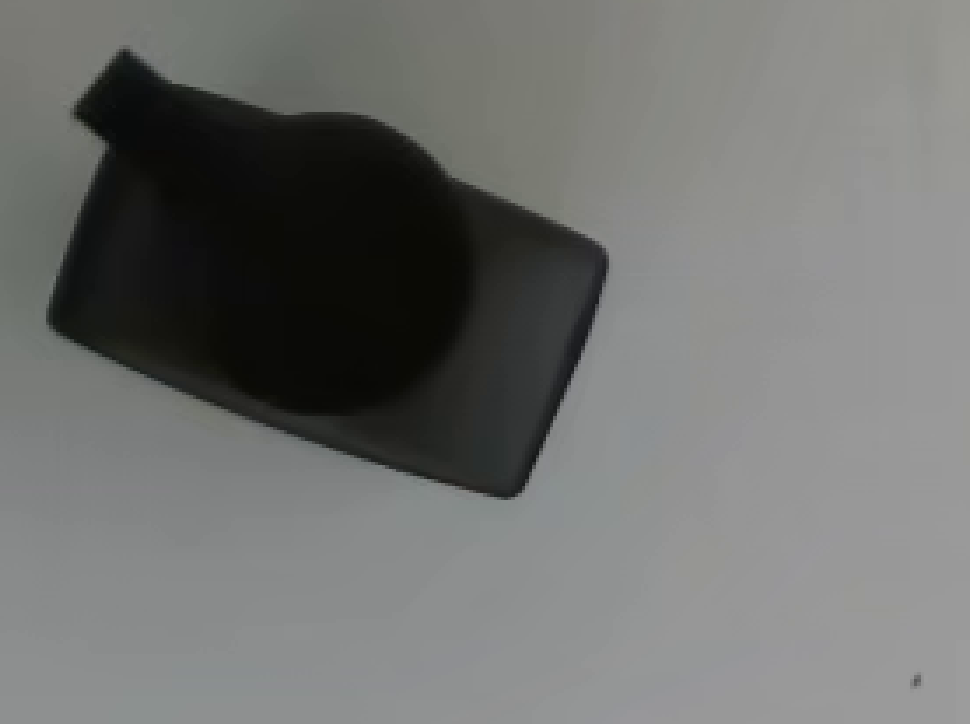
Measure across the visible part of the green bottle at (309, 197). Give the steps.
True size ≈ 2.5 cm
Opposite edges: (200, 260), (410, 140)
Apparent size = √((410 − 200)² + (260 − 140)²) = 242 px
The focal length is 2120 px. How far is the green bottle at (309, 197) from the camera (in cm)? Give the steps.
Depth = focal length × true size ÷ apparent size = 2120 × 2.5 ÷ 242 = 21.9 cm
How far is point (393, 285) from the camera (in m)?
0.203
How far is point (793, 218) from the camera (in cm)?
33.2
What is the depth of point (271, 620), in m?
0.338
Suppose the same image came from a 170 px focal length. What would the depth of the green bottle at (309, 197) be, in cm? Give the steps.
Depth = focal length × true size ÷ apparent size = 170 × 2.5 ÷ 242 = 1.8 cm
